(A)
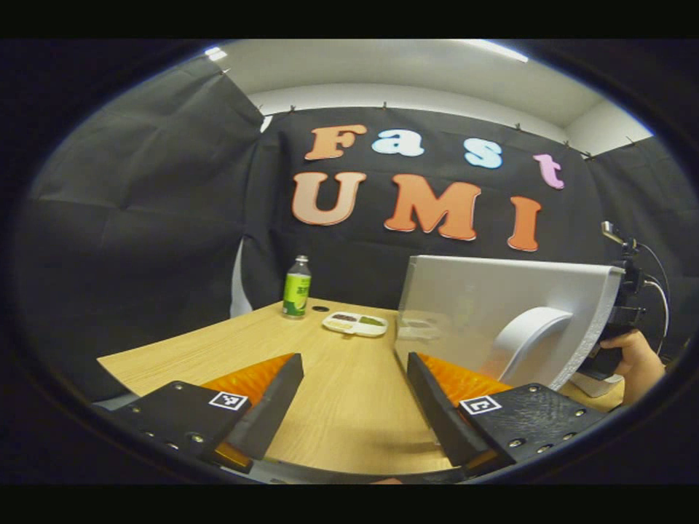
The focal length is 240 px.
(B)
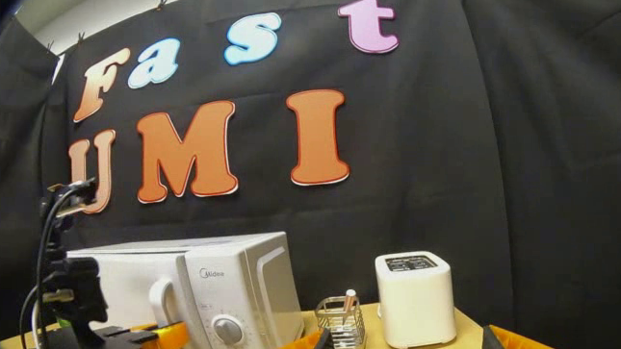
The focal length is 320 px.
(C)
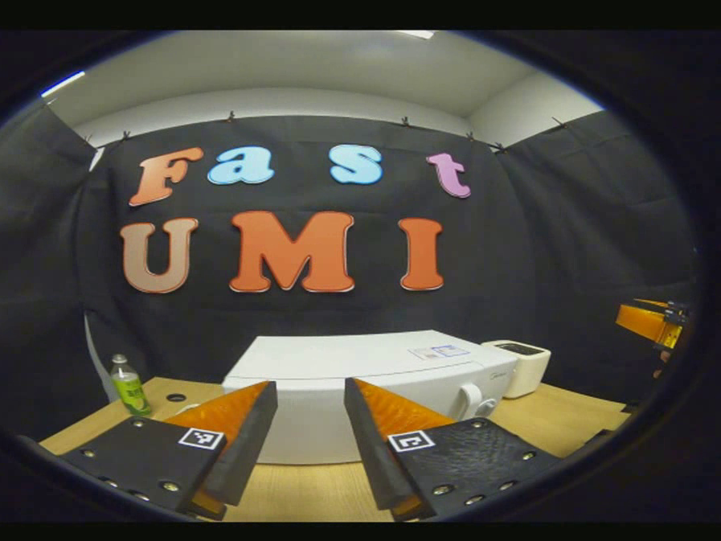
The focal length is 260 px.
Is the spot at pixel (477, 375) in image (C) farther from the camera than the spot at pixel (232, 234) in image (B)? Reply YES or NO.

NO

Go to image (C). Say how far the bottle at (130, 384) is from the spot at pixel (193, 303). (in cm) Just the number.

40.3

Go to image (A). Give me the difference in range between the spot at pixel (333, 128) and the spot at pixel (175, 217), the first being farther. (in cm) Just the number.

38.0

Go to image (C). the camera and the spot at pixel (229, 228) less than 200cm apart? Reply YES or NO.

YES

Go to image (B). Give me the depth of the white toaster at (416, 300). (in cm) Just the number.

42.5

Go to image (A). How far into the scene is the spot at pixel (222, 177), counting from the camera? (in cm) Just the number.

93.2

